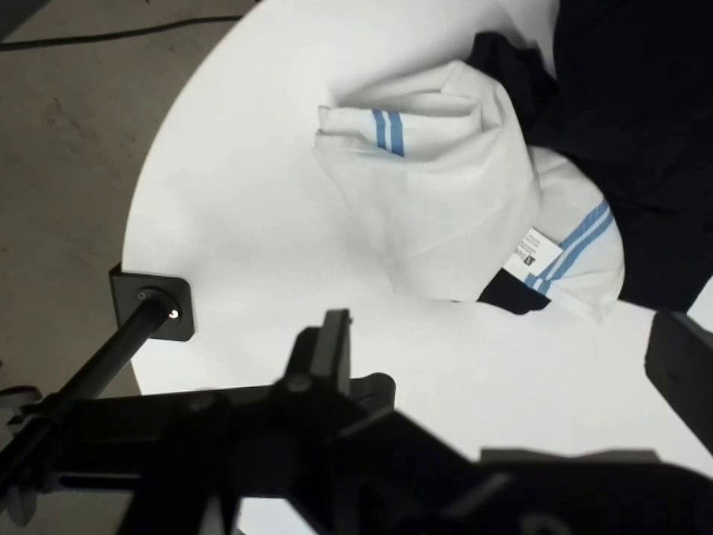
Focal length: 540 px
Tell me which of the black fabric garment near [676, 111] and the spot at [34, 261] is more distant from the lens. Answer in JSON.
Answer:
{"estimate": "spot at [34, 261]"}
How far does the spot at [674, 25] lie from the point of view of this shot, in mm? Answer in JSON.
Answer:
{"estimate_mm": 367}
Would you say the spot at [324, 356] is behind the spot at [33, 253], depth-wise, from the camera's view? Answer in JSON.
Answer:
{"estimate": false}
What's the depth to the spot at [99, 329], in mm? Answer in JSON.
Answer:
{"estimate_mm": 1668}
Seen from the camera, which is farther off, the spot at [685, 414] or the spot at [678, 163]? Answer in JSON.
Answer:
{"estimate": "spot at [678, 163]"}
What distance separates the spot at [678, 163] from the black fabric garment near [676, 111], in mm? Answer in JSON.
Answer:
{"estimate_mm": 43}
